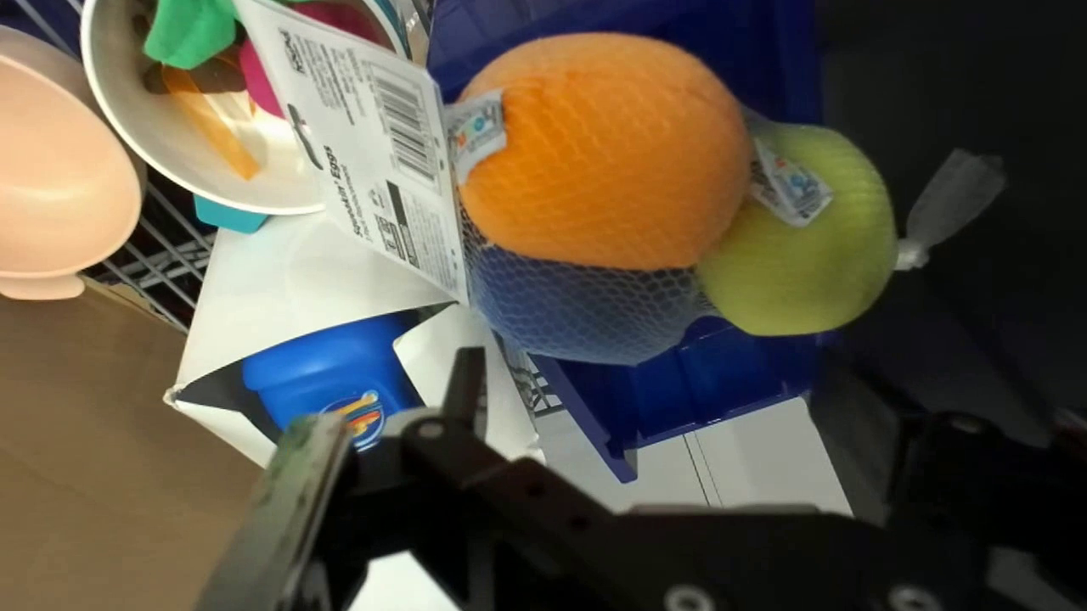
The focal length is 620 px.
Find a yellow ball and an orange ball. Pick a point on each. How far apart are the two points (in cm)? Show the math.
Yellow ball: pixel (794, 278), depth ≈ 17.0 cm
Orange ball: pixel (609, 189), depth ≈ 15.1 cm
Difference across the image ≈ 5.7 cm
Depth difference = 17.0 − 15.1 = 1.9 cm
Distance = √(difference across the image² + depth difference²) = √(5.7² + 1.9²) = 6.0 cm
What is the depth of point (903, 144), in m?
0.288
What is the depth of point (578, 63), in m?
0.152
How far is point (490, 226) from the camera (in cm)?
17.1
